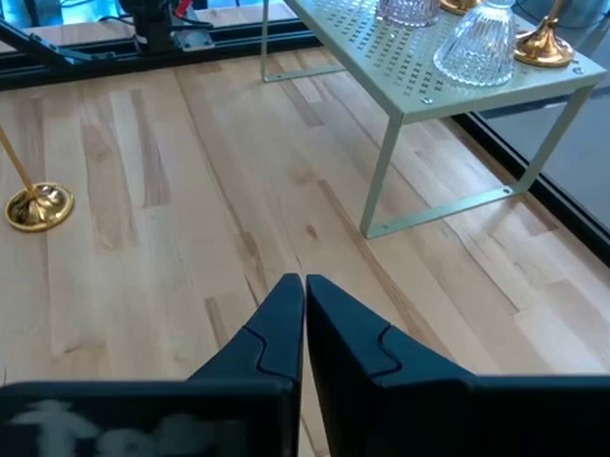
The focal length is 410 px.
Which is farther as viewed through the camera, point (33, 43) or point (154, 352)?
point (33, 43)

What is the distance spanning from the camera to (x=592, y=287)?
43.5cm

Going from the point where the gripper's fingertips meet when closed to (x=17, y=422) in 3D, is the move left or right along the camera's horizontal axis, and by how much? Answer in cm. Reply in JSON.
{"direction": "left", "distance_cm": 2.5}

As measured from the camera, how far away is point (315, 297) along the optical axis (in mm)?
91

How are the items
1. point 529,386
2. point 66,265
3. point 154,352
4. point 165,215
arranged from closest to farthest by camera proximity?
point 529,386, point 154,352, point 66,265, point 165,215

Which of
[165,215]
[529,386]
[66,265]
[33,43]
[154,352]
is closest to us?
[529,386]

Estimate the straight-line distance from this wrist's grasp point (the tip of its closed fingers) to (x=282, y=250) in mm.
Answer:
311

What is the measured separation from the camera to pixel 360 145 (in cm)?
54.4

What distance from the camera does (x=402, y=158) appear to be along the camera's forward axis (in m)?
0.535

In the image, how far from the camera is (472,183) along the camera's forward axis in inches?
20.39

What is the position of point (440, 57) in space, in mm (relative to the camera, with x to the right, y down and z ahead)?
(122, -155, 384)

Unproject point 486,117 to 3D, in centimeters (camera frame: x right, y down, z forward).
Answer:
(25.8, -16.0, 61.2)

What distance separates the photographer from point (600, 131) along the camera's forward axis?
2.133m

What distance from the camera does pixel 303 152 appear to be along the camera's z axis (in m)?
0.520

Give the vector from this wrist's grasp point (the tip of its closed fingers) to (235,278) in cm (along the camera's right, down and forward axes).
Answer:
(-6.8, 3.0, 28.2)

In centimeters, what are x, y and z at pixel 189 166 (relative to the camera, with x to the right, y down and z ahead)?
(-13.7, -7.3, 48.3)

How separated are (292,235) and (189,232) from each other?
107 mm

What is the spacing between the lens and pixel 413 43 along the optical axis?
41.1 cm

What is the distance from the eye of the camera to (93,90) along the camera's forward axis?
1.841 feet

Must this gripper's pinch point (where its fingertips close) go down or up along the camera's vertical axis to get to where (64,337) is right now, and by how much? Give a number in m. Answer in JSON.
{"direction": "down", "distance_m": 0.074}

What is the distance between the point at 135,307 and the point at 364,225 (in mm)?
238

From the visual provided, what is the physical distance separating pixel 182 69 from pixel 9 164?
0.285 m

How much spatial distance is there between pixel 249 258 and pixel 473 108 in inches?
9.53

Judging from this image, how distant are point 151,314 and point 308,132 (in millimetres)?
311

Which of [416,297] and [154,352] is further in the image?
[416,297]

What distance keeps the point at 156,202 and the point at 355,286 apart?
0.752ft

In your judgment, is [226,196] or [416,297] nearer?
[416,297]
